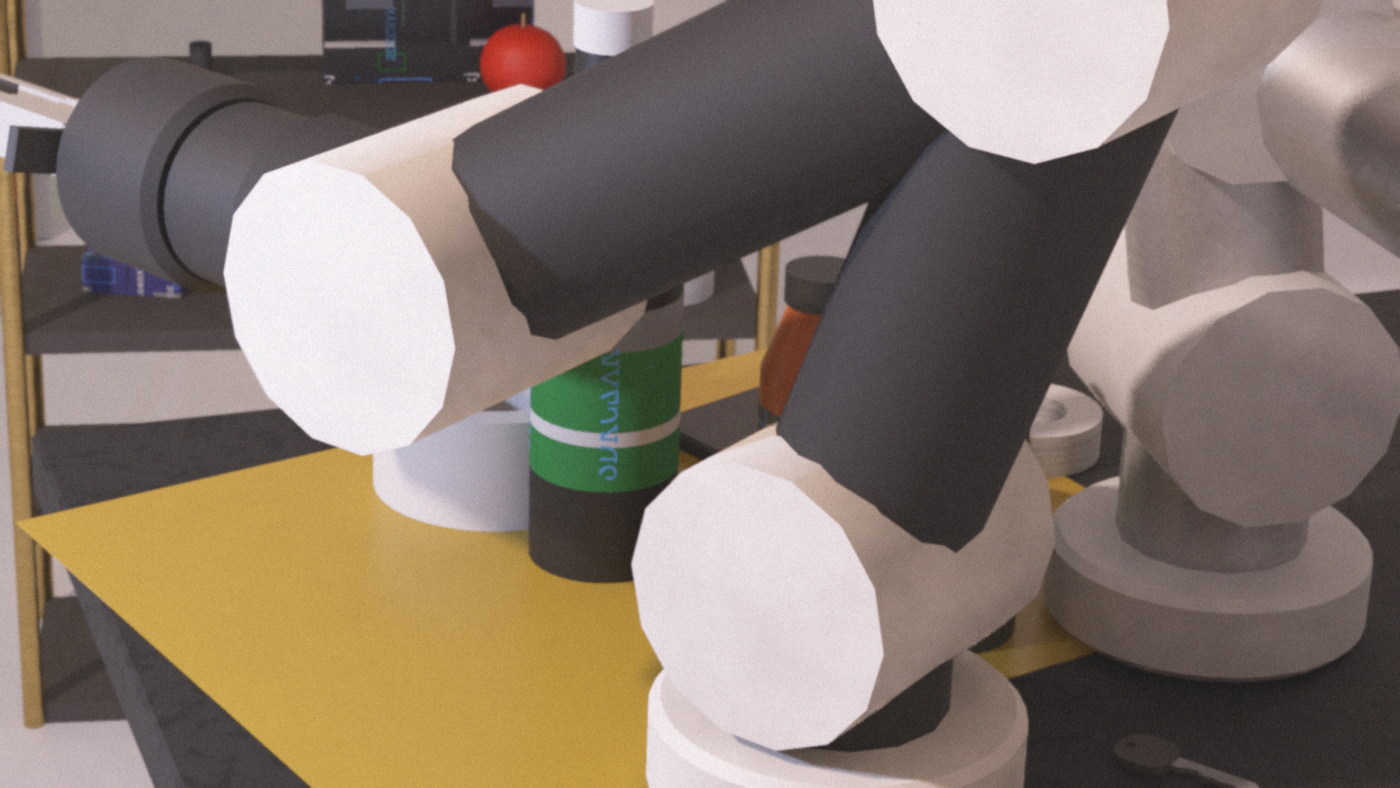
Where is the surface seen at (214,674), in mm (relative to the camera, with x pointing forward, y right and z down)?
(1223, -181, 105)

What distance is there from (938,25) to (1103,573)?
339 mm

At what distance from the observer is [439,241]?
1059 mm

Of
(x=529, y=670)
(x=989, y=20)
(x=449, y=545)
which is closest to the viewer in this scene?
(x=989, y=20)

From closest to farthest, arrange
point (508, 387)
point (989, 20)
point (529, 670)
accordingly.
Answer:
1. point (989, 20)
2. point (508, 387)
3. point (529, 670)

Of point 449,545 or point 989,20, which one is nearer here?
point 989,20

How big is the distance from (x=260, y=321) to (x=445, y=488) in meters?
0.245

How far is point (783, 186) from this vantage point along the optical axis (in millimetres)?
1028

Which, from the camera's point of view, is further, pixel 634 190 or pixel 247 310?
pixel 247 310

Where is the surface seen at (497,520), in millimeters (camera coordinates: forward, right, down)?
(1344, -83, 52)

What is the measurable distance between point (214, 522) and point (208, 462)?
62 millimetres

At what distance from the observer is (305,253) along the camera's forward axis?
1087 millimetres

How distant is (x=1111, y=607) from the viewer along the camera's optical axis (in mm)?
1246

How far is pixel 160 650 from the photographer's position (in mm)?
1240

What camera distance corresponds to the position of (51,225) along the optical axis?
365.8cm

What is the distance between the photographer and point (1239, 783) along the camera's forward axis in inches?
45.96

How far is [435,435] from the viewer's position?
4.378 feet

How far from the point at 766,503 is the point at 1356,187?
247mm

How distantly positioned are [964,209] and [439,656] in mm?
335

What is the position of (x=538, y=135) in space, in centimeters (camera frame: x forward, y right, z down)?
(106.4, -5.2, -8.4)

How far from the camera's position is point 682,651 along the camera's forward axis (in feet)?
3.641
